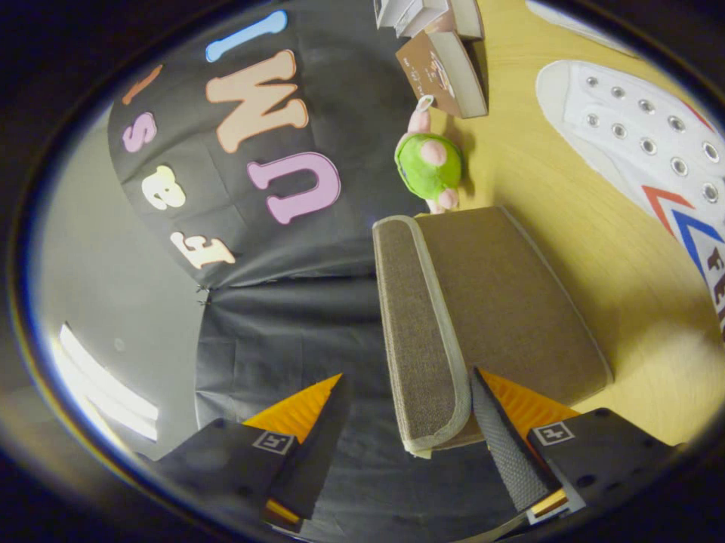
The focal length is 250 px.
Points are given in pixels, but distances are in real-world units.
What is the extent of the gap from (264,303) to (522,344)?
49.40 inches

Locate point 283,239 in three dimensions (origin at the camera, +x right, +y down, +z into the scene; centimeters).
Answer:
(-36.1, -16.6, 108.0)

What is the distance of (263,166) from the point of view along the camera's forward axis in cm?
77.4

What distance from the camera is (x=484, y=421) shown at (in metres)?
0.091

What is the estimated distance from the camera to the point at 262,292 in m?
1.269

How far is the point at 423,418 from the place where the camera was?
0.118 meters

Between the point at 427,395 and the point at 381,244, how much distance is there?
165mm

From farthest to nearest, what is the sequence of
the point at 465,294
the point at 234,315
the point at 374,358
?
the point at 234,315, the point at 374,358, the point at 465,294

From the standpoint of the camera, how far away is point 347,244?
43.34 inches

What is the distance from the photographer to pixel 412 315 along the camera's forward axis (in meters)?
0.176

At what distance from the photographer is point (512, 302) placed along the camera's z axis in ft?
0.563

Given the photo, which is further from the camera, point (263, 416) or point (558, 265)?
point (558, 265)

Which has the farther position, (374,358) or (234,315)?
(234,315)

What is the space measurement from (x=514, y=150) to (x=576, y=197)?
0.367 feet

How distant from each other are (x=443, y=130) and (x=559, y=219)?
373mm

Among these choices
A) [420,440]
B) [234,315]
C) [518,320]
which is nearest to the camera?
[420,440]

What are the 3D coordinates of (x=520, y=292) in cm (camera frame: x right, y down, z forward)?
(13.1, 1.9, 17.7)

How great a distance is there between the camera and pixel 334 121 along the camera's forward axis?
64.2 cm

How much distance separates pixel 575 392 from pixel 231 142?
1.049 metres

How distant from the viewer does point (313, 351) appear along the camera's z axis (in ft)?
3.243

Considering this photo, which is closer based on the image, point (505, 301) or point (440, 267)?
point (505, 301)

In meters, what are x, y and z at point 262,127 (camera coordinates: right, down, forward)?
(-0.361, -0.541, 0.637)

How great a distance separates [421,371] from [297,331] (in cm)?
101.2
